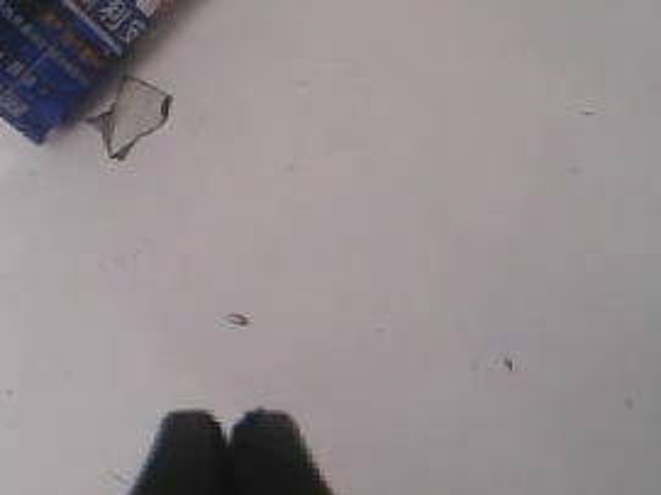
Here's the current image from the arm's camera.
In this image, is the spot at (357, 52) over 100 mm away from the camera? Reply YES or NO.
YES.
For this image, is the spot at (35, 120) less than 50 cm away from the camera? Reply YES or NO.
YES.
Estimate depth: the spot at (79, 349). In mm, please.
258
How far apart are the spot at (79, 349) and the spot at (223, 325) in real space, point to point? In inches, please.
1.4
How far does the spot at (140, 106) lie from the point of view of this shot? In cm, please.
28.4
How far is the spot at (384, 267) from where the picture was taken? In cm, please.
23.3
